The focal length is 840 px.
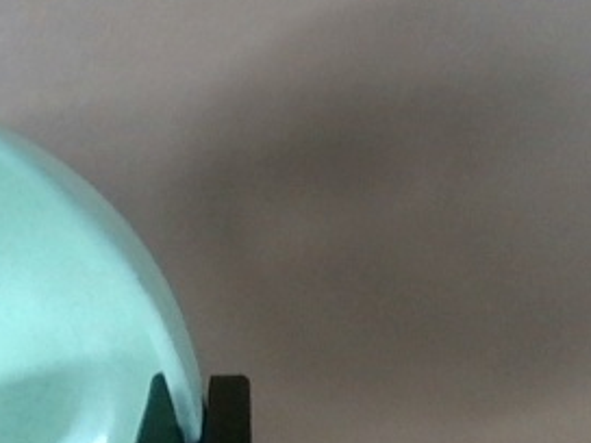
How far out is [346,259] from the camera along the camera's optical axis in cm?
27.7

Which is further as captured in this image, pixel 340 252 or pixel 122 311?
pixel 340 252

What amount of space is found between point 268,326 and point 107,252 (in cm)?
15.2

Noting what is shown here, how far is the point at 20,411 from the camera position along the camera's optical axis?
0.188 metres

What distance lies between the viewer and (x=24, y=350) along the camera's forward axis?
0.600 feet

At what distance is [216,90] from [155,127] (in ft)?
0.082

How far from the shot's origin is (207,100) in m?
0.270

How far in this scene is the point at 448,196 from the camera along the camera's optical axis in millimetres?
265

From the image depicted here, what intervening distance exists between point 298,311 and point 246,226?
0.033 m

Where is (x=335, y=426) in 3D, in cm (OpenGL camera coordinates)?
(1.3, -6.8, -29.5)

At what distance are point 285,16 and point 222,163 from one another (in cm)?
5.3

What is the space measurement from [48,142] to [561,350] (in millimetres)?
181

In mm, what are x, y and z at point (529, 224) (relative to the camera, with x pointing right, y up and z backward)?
(71, 0, -262)

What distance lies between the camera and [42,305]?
17.8 centimetres

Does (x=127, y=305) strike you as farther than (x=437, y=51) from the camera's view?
No

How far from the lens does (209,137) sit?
0.274 metres

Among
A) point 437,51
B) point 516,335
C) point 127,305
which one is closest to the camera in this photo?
point 127,305

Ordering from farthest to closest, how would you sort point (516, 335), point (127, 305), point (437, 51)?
point (516, 335)
point (437, 51)
point (127, 305)

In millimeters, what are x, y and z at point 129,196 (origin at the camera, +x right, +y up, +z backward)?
(-57, 9, -285)

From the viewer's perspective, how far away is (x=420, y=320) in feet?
0.913

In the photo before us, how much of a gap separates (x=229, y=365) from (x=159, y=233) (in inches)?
2.03

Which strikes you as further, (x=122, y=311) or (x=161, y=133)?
(x=161, y=133)

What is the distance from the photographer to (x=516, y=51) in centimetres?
24.7
